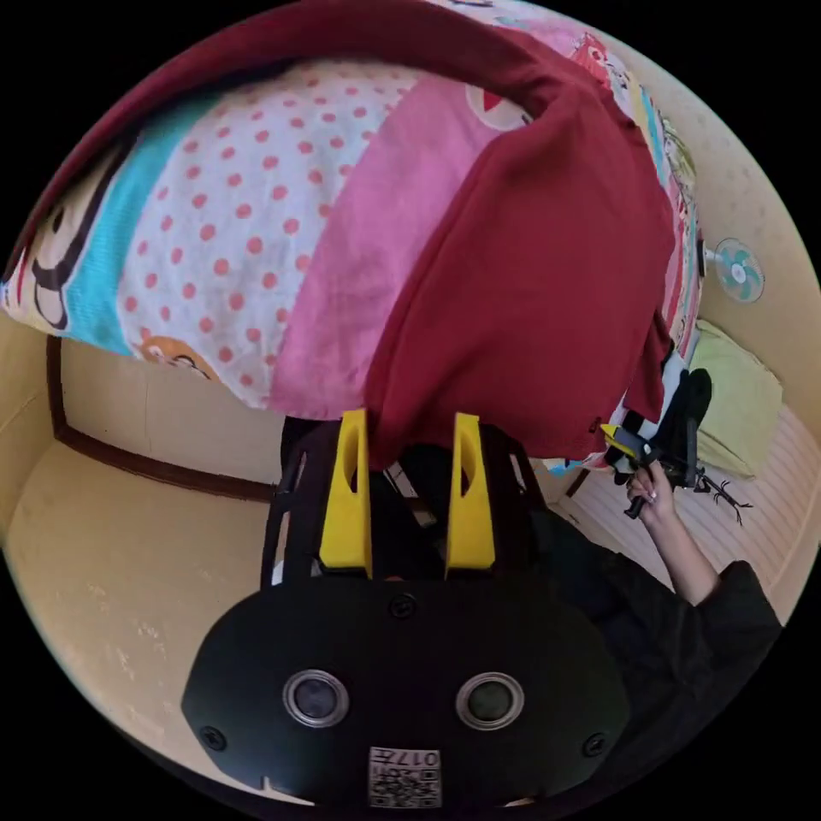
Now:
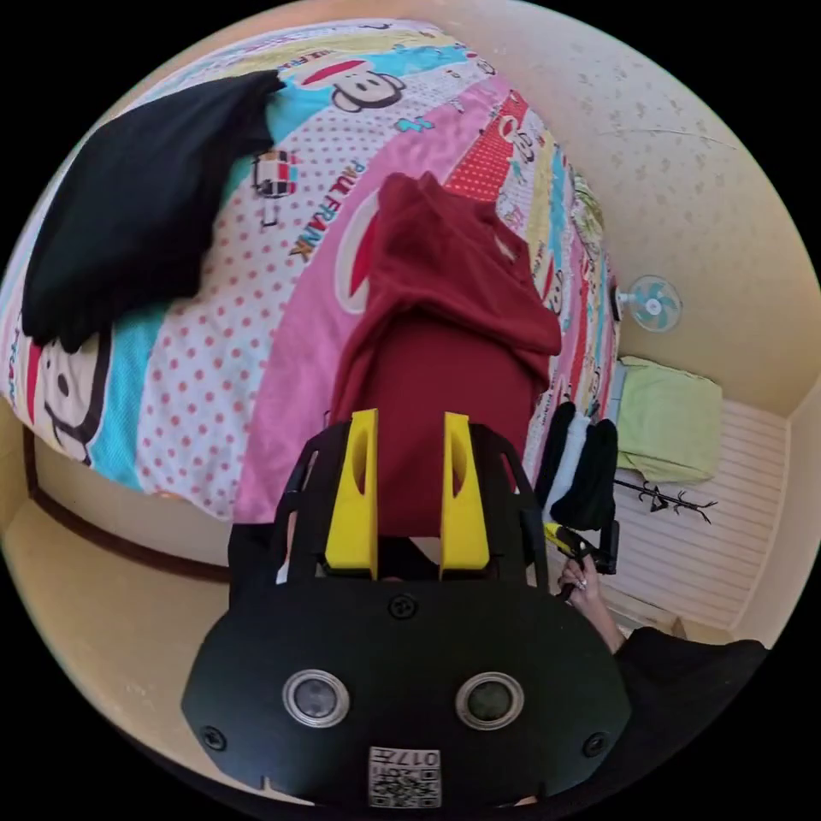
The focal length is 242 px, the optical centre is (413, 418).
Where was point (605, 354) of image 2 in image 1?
[690, 305]
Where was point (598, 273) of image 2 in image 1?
[689, 218]
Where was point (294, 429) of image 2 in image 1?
[407, 228]
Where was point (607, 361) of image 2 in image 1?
[691, 314]
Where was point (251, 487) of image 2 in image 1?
[314, 321]
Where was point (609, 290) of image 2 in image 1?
[696, 241]
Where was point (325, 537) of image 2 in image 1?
on the gripper
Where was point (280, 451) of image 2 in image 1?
[377, 258]
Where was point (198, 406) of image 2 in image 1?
[245, 174]
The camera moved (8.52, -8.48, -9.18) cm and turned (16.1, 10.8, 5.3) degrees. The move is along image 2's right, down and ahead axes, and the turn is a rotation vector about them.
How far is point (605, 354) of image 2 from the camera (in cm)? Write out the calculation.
In image 1: (690, 305)
Lens distortion: too large to triangulate
Depth by eye ≈ 104.4 cm
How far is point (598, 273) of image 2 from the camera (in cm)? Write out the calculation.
In image 1: (689, 218)
Lens distortion: too large to triangulate
Depth by eye ≈ 87.8 cm
